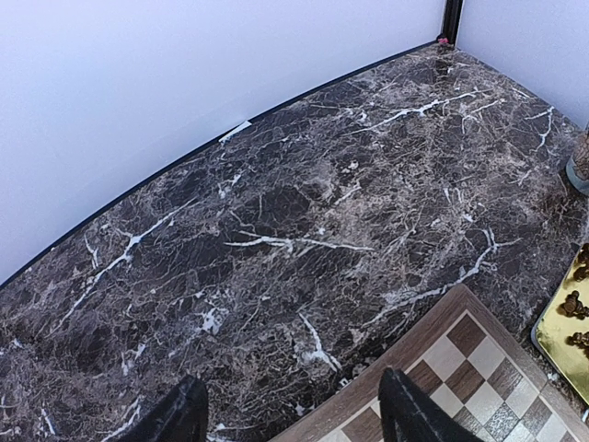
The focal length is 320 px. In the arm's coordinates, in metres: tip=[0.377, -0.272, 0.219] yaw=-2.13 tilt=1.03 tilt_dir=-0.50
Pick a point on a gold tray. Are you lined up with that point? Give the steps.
Gold tray: at (553, 329)
Where the gripper would land if lowered straight down: (315, 406)
Offset right in the image ≈ 0.271 m
Offset up in the image ≈ 0.036 m
Image right, in the arm's axes = (cos(yaw), sin(yaw)) = (cos(-2.13), sin(-2.13)) = (-0.531, -0.848)
Image up, in the arm's axes = (-sin(yaw), cos(yaw)) = (0.848, -0.531)
Move = offset right × image right + offset up × image up = 0.271 × (-0.531, -0.848) + 0.036 × (0.848, -0.531) = (-0.113, -0.249) m
Target = tip + move = (0.377, -0.272) + (-0.113, -0.249) = (0.264, -0.521) m
Length of the move = √((-0.113)² + (-0.249)²) = 0.273 m
Lined up (within 0.02 m)? 0.273 ≥ 0.02, so no
